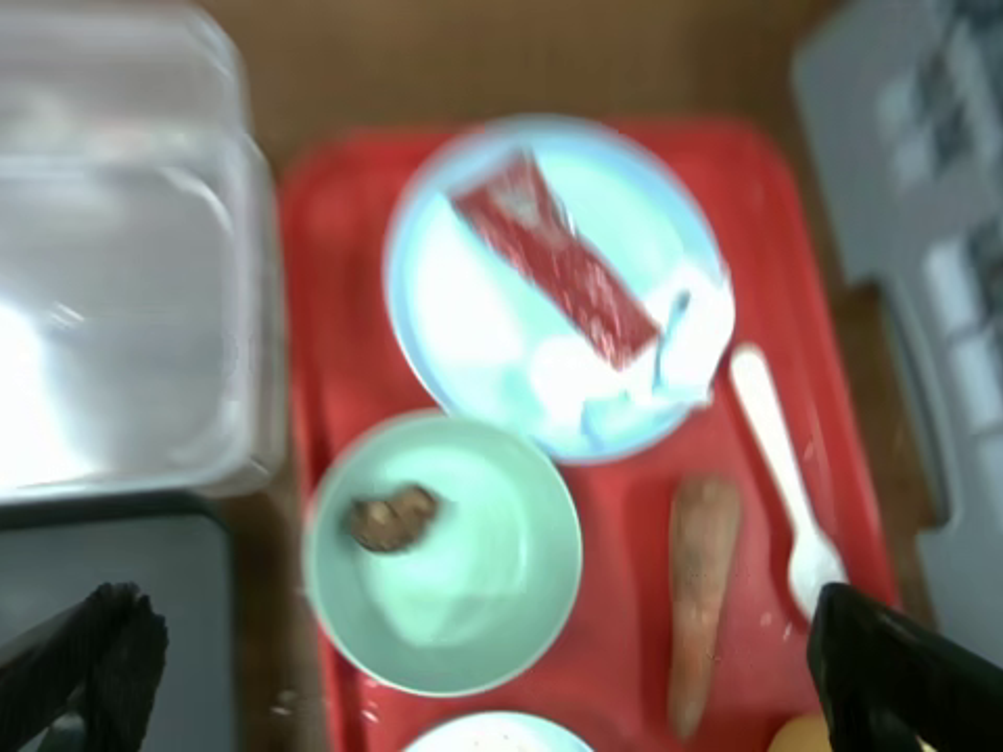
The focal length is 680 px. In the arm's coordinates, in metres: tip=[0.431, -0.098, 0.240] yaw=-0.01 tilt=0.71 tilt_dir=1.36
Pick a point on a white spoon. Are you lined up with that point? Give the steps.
White spoon: at (815, 565)
Spot straight below the gripper: (397, 561)
Offset right in the image: about 0.223 m
Offset up in the image: about -0.001 m
Image right, in the arm's axes = (cos(yaw), sin(yaw)) = (cos(-0.01), sin(-0.01)) = (1.000, -0.010)
Image up, in the arm's axes = (-sin(yaw), cos(yaw)) = (0.010, 1.000)
Move = offset right * image right + offset up * image up = 0.223 * (1.000, -0.010) + (-0.001) * (0.010, 1.000) = (0.223, -0.003) m
New position = tip + move = (0.431, -0.098) + (0.223, -0.003) = (0.654, -0.101) m
Distance to move = sqrt(0.223^2 + (-0.003)^2) = 0.223 m
Lined up (within 0.02 m)? 0.223 >= 0.02, so no
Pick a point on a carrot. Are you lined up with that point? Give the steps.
Carrot: at (705, 508)
Spot straight below the gripper: (397, 561)
Offset right in the image: about 0.149 m
Offset up in the image: about 0.027 m
Image right, in the arm's axes = (cos(yaw), sin(yaw)) = (cos(-0.01), sin(-0.01)) = (1.000, -0.010)
Image up, in the arm's axes = (-sin(yaw), cos(yaw)) = (0.010, 1.000)
Move = offset right * image right + offset up * image up = 0.149 * (1.000, -0.010) + 0.027 * (0.010, 1.000) = (0.149, 0.026) m
New position = tip + move = (0.431, -0.098) + (0.149, 0.026) = (0.580, -0.072) m
Distance to move = sqrt(0.149^2 + 0.026^2) = 0.151 m
Lined up (within 0.02 m)? 0.151 >= 0.02, so no
